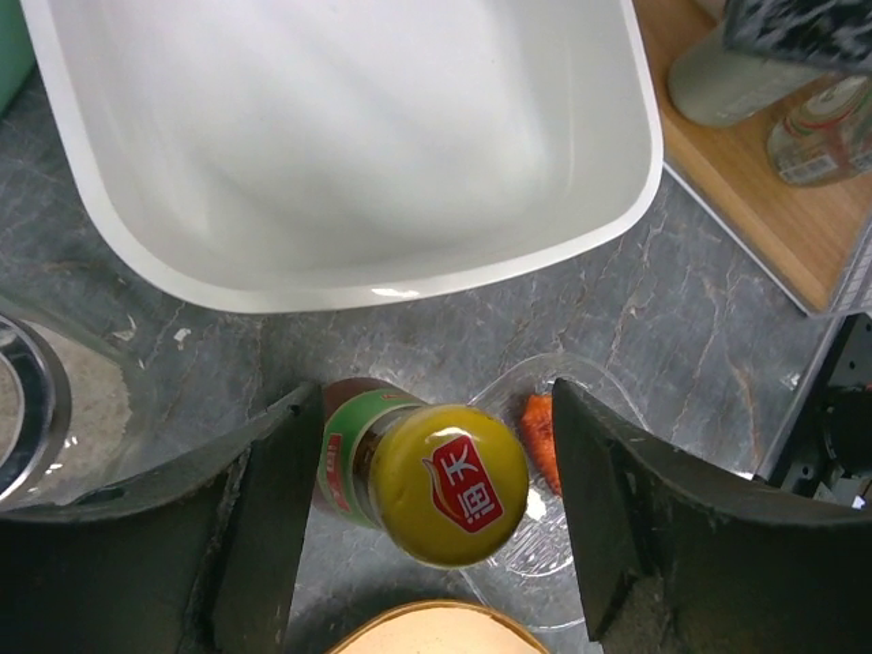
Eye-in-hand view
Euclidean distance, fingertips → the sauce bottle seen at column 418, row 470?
4.6 centimetres
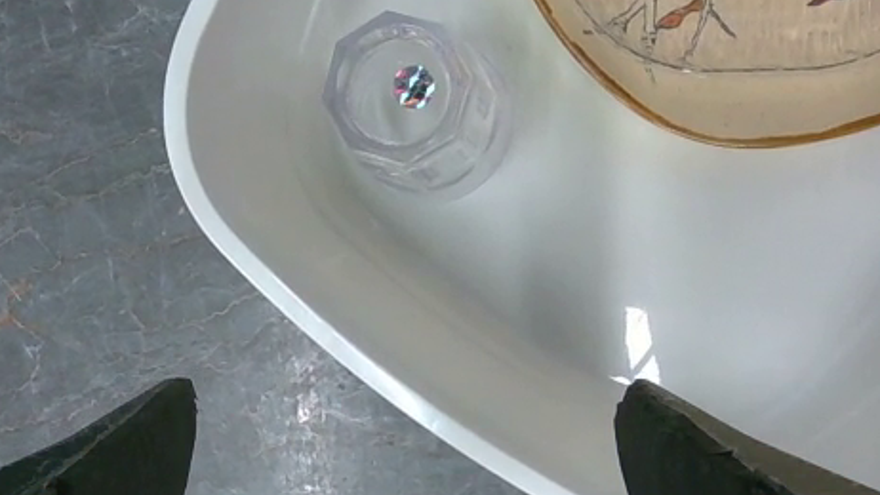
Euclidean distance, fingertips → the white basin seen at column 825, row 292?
20.6 centimetres
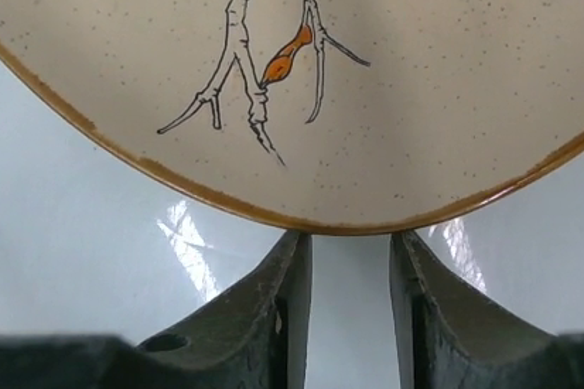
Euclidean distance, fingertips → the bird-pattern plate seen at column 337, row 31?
5.4 centimetres
